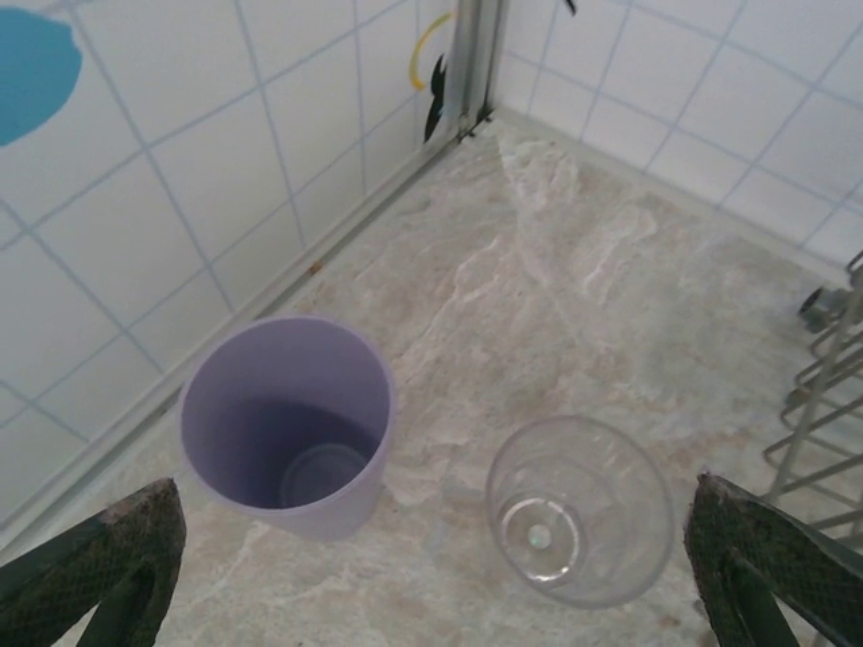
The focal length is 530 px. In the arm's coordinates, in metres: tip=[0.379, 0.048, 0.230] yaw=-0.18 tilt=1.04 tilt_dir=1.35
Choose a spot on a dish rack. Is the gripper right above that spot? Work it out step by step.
Dish rack: at (825, 384)
Where the gripper would land: (411, 606)
Error right in the picture: about 0.216 m
Error up in the picture: about 0.097 m
Picture right, in the arm's axes = (cos(yaw), sin(yaw)) = (cos(-0.18), sin(-0.18)) = (0.984, -0.179)
Picture up, in the arm's axes = (-sin(yaw), cos(yaw)) = (0.179, 0.984)
Move = error right * picture right + error up * picture up = 0.216 * (0.984, -0.179) + 0.097 * (0.179, 0.984) = (0.230, 0.057) m
New position = tip + move = (0.379, 0.048) + (0.230, 0.057) = (0.609, 0.105) m
Distance to move = sqrt(0.230^2 + 0.057^2) = 0.237 m
Lined up (within 0.02 m)? 0.237 >= 0.02, so no
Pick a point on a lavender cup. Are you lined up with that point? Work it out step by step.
Lavender cup: at (286, 425)
Where the gripper would land: (411, 606)
Error right in the picture: about -0.072 m
Error up in the picture: about 0.088 m
Picture right, in the arm's axes = (cos(yaw), sin(yaw)) = (cos(-0.18), sin(-0.18)) = (0.984, -0.179)
Picture up, in the arm's axes = (-sin(yaw), cos(yaw)) = (0.179, 0.984)
Move = error right * picture right + error up * picture up = -0.072 * (0.984, -0.179) + 0.088 * (0.179, 0.984) = (-0.055, 0.099) m
New position = tip + move = (0.379, 0.048) + (-0.055, 0.099) = (0.324, 0.147) m
Distance to move = sqrt((-0.055)^2 + 0.099^2) = 0.113 m
Lined up (within 0.02 m)? 0.113 >= 0.02, so no
